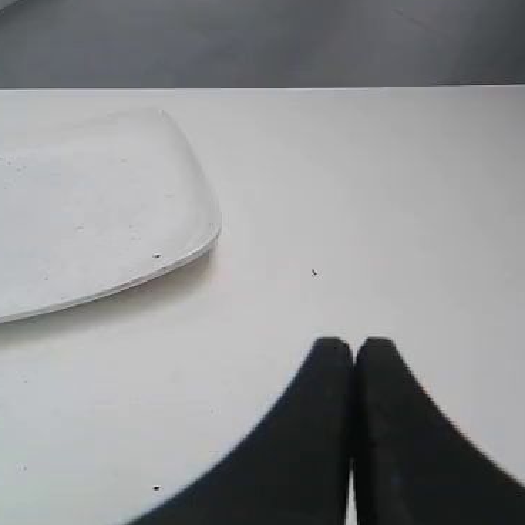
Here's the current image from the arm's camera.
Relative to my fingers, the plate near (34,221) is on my left.
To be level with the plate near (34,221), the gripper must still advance 345 millimetres.
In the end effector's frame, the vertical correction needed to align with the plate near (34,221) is 86 millimetres down.
